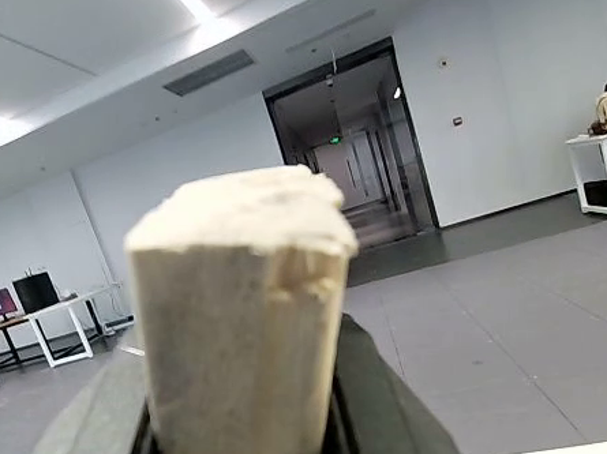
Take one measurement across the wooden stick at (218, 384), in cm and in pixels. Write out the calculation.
Actual size ~ 2.6 cm
Opposite edges: (150, 394), (331, 368)
Apparent size = sqrt((331 - 150)**2 + (394 - 368)**2) = 183 px
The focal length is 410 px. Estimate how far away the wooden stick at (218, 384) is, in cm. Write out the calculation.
Distance from the camera = focal length * actual size / apparent size = 410 * 2.6 / 183 = 5.8 cm
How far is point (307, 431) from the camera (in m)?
0.061
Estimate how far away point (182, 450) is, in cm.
6.1
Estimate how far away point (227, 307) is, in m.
0.056
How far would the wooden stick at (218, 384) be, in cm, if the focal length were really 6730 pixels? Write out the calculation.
Distance from the camera = focal length * actual size / apparent size = 6730 * 2.6 / 183 = 95.6 cm
